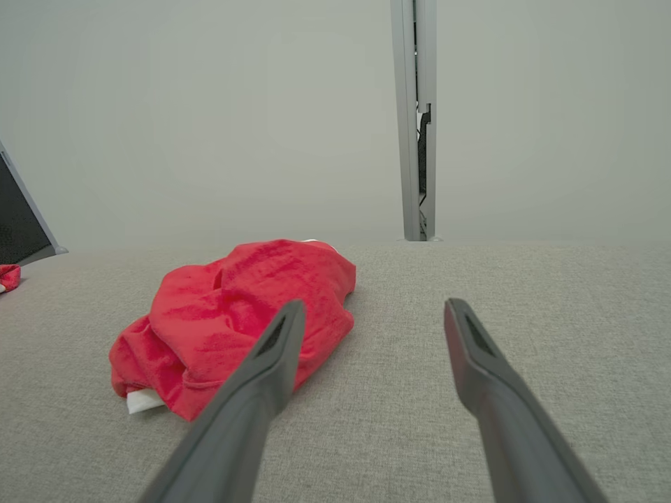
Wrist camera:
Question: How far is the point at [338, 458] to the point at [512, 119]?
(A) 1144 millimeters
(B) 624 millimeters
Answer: (B) 624 millimeters

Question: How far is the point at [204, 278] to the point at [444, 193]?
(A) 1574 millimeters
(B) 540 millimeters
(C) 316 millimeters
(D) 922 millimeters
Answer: (B) 540 millimeters

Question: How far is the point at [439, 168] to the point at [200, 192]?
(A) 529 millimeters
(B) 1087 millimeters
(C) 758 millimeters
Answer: (A) 529 millimeters

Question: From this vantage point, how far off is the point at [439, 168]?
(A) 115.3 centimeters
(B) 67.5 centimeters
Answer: (B) 67.5 centimeters

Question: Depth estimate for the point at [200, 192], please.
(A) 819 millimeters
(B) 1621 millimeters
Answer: (A) 819 millimeters

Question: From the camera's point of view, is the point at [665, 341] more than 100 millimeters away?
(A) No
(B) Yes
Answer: (B) Yes

